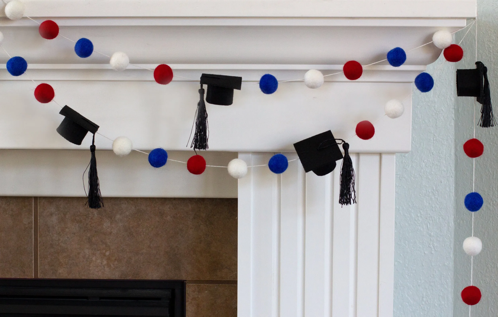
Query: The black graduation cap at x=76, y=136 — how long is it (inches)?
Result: About 4.9 in
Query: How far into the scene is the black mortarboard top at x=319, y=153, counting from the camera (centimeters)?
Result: About 58.8 cm
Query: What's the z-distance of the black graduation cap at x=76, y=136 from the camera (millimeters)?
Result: About 599 mm
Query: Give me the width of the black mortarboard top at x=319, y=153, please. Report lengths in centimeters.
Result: About 5.1 cm
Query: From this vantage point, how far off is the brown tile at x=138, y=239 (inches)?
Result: About 31.0 in
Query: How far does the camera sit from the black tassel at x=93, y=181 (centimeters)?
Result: About 61.2 cm
